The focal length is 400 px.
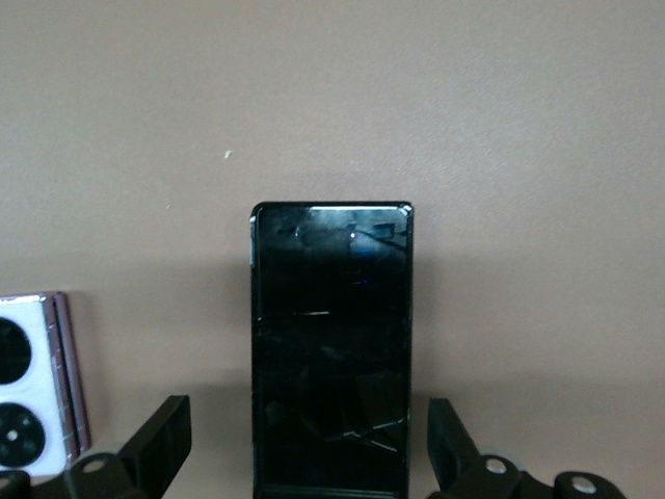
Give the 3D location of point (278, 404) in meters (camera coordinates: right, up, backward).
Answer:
(-0.025, -0.066, -0.176)

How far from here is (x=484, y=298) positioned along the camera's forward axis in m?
0.179

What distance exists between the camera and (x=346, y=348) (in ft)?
0.566

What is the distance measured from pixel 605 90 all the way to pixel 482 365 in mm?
129

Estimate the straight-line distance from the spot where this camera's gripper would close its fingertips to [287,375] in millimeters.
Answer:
18

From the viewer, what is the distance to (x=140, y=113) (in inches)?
7.22

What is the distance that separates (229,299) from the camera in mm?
187

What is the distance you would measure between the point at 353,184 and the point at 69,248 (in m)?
0.139

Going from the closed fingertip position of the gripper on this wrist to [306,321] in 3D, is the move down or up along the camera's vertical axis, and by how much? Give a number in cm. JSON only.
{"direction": "up", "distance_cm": 3.3}

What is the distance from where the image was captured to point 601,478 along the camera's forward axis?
0.096 m

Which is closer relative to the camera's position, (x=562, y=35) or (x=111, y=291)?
(x=562, y=35)

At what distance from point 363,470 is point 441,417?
0.219 ft

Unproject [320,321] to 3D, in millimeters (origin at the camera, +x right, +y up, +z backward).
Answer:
(-7, -29, -172)

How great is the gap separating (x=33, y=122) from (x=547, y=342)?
25.7 cm

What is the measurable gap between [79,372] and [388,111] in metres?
0.192

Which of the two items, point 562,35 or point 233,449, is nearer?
point 562,35

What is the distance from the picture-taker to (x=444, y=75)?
0.173m

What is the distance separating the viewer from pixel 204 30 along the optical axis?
0.584ft

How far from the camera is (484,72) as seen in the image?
6.74 inches

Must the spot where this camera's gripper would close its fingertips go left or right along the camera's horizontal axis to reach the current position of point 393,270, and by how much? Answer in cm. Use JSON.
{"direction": "right", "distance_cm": 3.4}

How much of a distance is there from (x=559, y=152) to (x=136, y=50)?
193 millimetres

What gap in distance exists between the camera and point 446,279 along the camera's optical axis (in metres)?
0.180

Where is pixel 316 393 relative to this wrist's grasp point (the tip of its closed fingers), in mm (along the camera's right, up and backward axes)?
(2, 2, -10)

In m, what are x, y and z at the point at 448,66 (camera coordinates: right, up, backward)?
(0.048, 0.081, -0.172)
